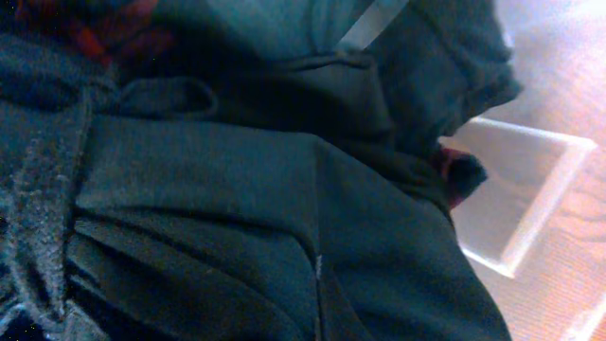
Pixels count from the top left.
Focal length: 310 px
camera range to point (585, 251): 12.5 in.
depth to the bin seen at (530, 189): 11.5 in.
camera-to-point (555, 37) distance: 10.4 in.
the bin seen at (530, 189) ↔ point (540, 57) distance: 4.8 in.
